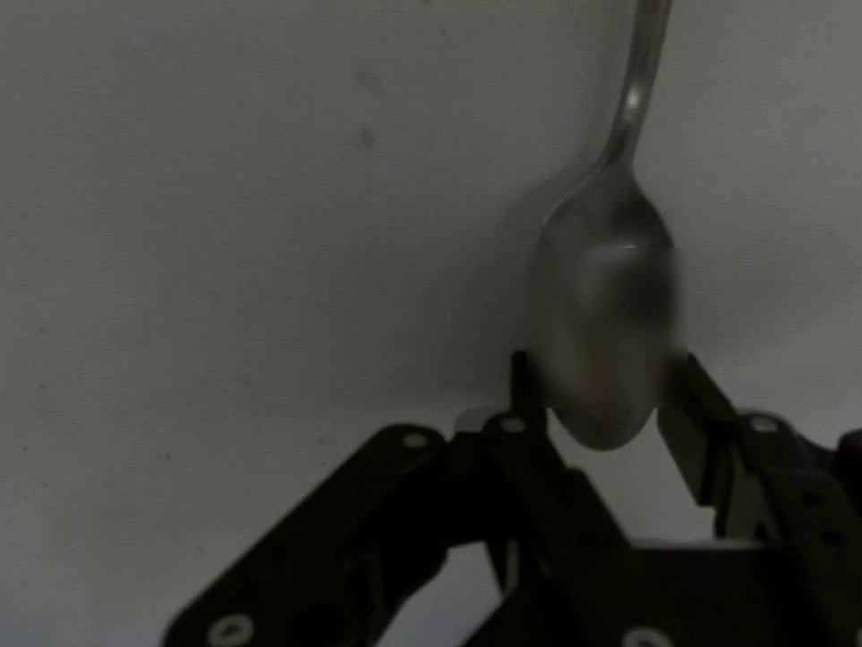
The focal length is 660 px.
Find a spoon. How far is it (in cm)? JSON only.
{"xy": [611, 210], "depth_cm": 15.2}
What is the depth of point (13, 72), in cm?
12.8
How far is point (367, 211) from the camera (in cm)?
15.1
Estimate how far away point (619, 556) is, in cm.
8.4
